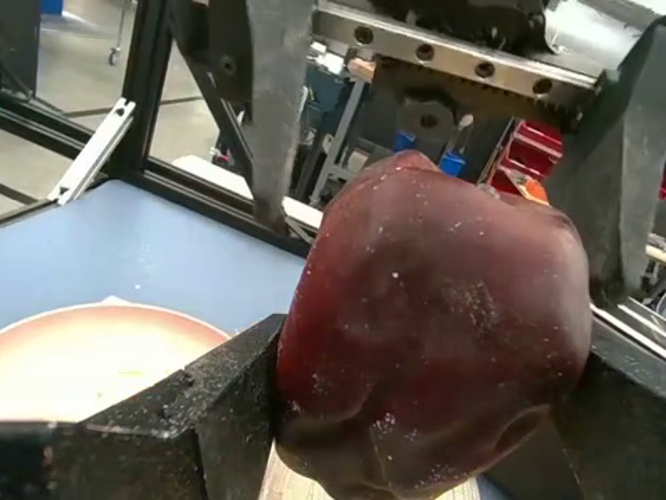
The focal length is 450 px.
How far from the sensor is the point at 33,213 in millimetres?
474

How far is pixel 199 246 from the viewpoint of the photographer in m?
0.530

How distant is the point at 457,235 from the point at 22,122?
0.711 meters

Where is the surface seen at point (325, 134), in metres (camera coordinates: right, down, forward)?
(-0.041, -0.701, 2.733)

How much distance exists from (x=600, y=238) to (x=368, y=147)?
9.454 feet

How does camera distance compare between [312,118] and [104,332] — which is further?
[312,118]

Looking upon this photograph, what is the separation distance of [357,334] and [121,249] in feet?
1.480

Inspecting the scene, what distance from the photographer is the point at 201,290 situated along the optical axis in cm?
46.1

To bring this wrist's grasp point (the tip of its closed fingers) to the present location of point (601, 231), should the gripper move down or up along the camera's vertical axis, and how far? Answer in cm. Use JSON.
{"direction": "up", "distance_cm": 2.4}

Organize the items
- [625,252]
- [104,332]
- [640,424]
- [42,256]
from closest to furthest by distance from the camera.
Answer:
[640,424], [625,252], [104,332], [42,256]

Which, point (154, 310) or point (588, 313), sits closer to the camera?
point (588, 313)

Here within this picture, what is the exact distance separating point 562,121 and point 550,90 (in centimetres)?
1.2

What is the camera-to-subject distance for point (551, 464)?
327 mm

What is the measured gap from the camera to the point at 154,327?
0.360 metres

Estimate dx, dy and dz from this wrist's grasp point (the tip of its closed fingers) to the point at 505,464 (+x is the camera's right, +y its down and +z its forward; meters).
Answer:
(0.123, 0.156, 0.247)

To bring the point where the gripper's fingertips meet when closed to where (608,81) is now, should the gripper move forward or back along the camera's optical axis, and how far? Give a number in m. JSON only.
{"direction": "forward", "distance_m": 0.028}

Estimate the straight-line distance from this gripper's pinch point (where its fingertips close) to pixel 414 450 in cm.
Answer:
3.3

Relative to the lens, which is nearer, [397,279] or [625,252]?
[397,279]

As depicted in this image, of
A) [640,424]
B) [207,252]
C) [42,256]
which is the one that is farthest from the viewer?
[207,252]

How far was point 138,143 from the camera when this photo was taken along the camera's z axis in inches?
22.96

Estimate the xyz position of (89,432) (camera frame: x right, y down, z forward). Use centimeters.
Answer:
(-2.2, 1.6, 4.1)

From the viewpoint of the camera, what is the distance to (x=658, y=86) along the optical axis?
0.125 m

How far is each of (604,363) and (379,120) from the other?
9.482ft

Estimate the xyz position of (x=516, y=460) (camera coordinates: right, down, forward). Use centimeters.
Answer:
(14.7, 16.8, 34.7)

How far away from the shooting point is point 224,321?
433mm

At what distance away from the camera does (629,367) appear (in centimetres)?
7.0

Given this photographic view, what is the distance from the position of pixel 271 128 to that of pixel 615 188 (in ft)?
0.305
